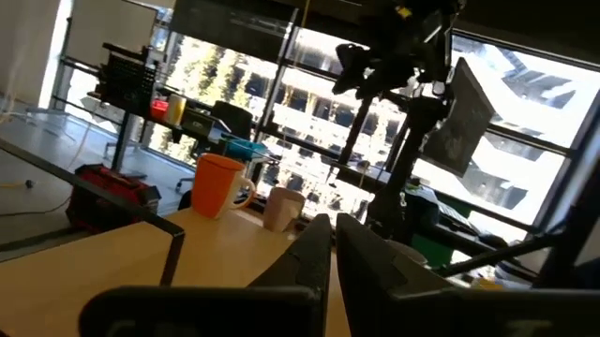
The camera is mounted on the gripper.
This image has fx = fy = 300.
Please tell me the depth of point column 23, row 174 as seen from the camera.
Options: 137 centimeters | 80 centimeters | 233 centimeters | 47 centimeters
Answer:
233 centimeters
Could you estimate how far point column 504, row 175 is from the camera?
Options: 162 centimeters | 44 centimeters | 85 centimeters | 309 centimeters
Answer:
309 centimeters
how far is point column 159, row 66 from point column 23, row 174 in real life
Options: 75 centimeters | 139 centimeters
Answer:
139 centimeters
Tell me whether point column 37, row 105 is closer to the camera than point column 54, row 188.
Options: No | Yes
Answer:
No
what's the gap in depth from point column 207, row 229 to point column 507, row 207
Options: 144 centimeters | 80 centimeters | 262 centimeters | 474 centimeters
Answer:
262 centimeters
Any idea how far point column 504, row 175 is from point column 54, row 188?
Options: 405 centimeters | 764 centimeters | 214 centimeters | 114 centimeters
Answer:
405 centimeters
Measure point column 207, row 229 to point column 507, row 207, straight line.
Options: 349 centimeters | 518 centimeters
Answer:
349 centimeters
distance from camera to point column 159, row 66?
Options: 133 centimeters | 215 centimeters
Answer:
215 centimeters
